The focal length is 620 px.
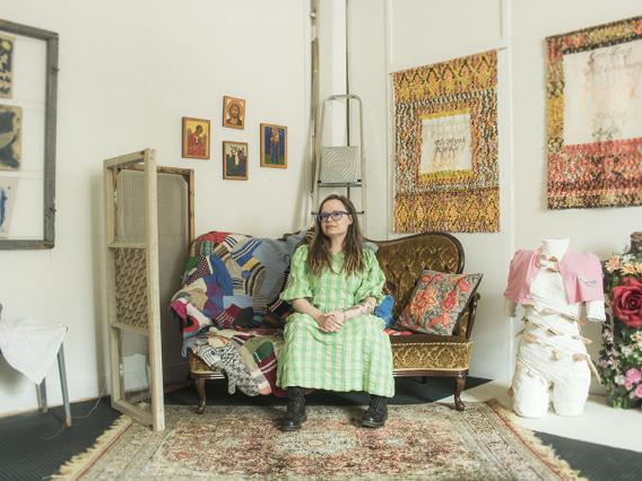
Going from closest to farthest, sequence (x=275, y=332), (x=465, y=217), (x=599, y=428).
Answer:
1. (x=599, y=428)
2. (x=275, y=332)
3. (x=465, y=217)

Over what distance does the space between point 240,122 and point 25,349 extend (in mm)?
2143

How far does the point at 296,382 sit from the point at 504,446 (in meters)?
1.01

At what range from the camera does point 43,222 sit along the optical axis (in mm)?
3383

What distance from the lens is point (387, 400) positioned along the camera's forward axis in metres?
3.28

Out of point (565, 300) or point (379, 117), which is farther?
point (379, 117)

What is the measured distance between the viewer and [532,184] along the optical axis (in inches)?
154

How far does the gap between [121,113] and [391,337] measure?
2.09 meters

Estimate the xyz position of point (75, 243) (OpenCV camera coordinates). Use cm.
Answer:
(-141, 2, 356)

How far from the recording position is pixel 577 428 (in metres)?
3.02

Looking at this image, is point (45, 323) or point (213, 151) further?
point (213, 151)

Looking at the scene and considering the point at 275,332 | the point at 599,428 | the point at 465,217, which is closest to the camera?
the point at 599,428

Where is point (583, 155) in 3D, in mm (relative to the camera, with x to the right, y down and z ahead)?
(1569, -510, 3681)

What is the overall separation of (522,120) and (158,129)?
91.5 inches

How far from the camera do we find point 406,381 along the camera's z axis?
4.04m

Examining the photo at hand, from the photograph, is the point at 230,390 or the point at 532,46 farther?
the point at 532,46

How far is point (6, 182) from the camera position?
325 cm

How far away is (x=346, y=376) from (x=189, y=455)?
82cm

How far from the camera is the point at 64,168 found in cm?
351

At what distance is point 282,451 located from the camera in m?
2.72

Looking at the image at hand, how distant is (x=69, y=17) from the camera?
3510 mm

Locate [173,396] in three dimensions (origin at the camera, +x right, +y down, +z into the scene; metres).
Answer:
(-0.87, 0.93, 3.67)

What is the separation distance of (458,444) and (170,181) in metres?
2.36
